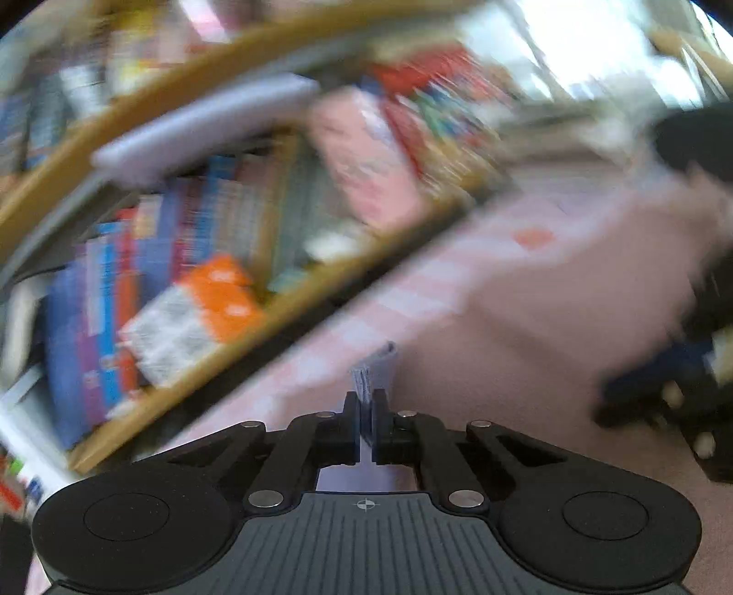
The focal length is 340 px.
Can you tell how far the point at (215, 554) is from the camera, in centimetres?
3.9 cm
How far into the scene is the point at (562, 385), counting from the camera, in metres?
0.151 m
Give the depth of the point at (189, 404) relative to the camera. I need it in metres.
0.361 m
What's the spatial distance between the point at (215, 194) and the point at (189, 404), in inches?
9.8 in
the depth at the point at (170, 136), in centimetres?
23.6 cm
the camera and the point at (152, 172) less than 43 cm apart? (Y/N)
Y
